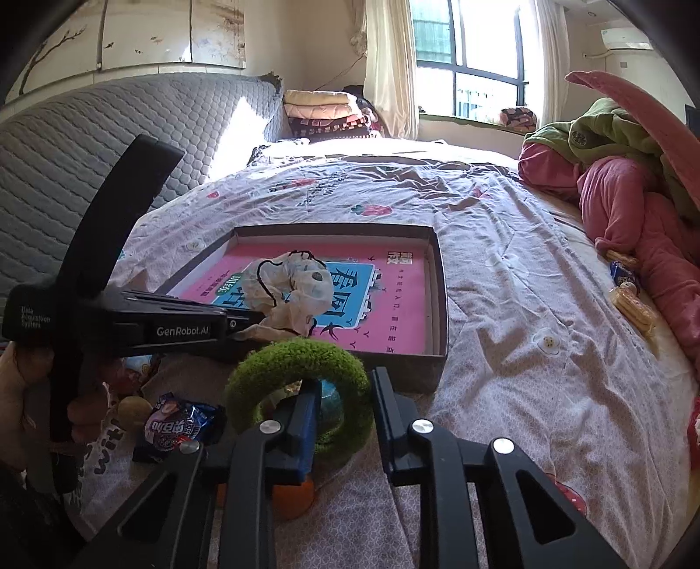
<question>Need to know if the brown nut at 131,409 is further from the camera than the spot at 274,242. Format: JSON</question>
<answer>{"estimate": false}</answer>
<question>Distance of the blue snack packet at 174,424 from camera < 30 centimetres? Format: JSON</question>
<answer>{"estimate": true}</answer>
<question>Tell me how far it is between the beige scrunchie at 293,284 and the spot at 299,308. Measure in cm. Format: JSON</question>
<answer>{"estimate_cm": 2.5}</answer>
<question>What's the depth to the beige scrunchie at 293,284 in cm? Format: JSON</question>
<answer>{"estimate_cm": 20.3}</answer>
<question>Depth estimate for the green fuzzy scrunchie at 271,363, please. Measure in cm. Format: JSON</question>
<answer>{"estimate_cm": 10.1}</answer>
<question>What is the depth value of the box at 394,363 in cm? Format: JSON</question>
<answer>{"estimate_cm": 16.7}</answer>
<question>Please tell me the depth of the spot at 369,397 as seen from the camera. Measure in cm. Format: JSON</question>
<answer>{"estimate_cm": 10.6}</answer>
<question>At what distance from the camera does the spot at 552,149 appear in cm? Format: JSON</question>
<answer>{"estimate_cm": 57.4}</answer>
